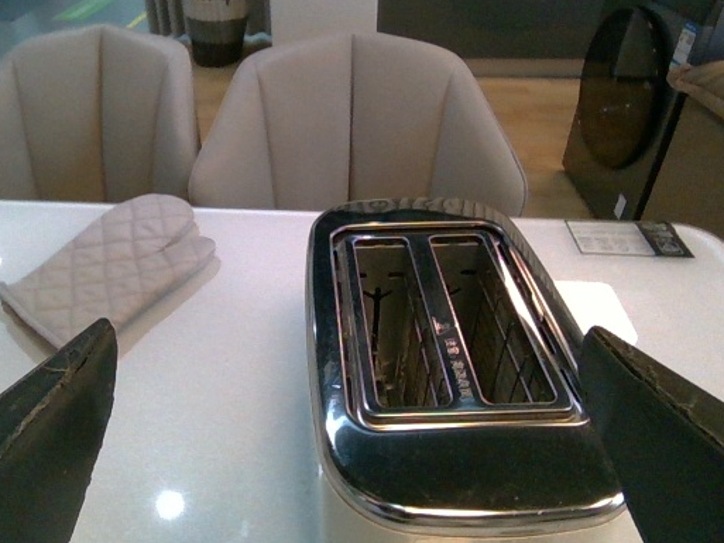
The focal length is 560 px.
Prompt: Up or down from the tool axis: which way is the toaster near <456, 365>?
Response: Shift down.

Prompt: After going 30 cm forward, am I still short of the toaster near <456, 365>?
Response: No

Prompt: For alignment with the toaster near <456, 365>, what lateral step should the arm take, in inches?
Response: I'd say 2.9 in right.

